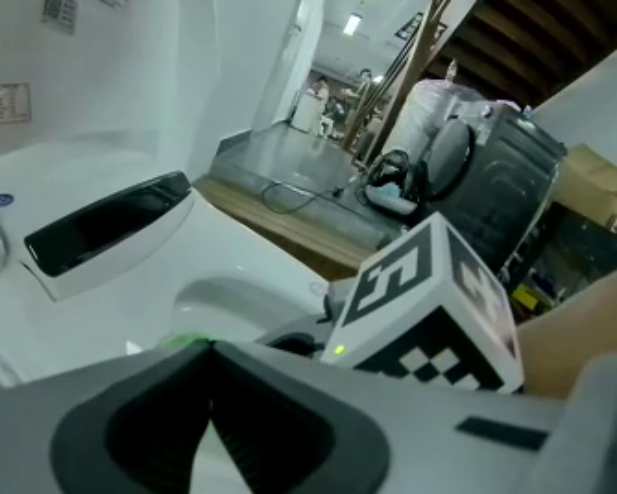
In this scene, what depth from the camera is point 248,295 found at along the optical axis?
1.505 feet

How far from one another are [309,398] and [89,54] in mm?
356

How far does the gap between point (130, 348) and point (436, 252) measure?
0.236 m

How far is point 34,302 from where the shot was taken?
147 mm

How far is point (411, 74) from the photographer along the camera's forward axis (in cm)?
266.0

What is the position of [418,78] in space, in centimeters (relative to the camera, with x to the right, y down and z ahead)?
(122.5, -162.9, 266.7)

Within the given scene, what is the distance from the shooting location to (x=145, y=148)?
360 mm

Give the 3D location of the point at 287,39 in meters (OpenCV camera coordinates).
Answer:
(-0.054, -1.602, 1.877)

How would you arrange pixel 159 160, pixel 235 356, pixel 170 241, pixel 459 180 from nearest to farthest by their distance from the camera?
pixel 235 356, pixel 170 241, pixel 159 160, pixel 459 180

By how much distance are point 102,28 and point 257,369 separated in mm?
367

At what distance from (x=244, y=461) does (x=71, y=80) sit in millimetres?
341

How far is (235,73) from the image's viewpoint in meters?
1.084

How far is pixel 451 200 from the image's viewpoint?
61.16 inches

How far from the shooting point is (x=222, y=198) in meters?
1.181

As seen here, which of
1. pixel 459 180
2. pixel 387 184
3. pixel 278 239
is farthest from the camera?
pixel 387 184

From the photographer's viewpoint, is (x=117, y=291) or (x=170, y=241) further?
(x=170, y=241)

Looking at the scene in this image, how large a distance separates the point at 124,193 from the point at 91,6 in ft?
0.733

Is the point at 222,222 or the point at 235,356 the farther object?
the point at 222,222

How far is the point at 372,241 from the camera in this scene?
4.954 feet

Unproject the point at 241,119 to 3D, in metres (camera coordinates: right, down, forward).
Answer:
(-0.378, -0.787, 1.577)

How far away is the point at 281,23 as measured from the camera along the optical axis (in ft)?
4.985

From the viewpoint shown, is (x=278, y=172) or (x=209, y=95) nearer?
(x=209, y=95)

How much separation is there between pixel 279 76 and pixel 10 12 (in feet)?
8.542
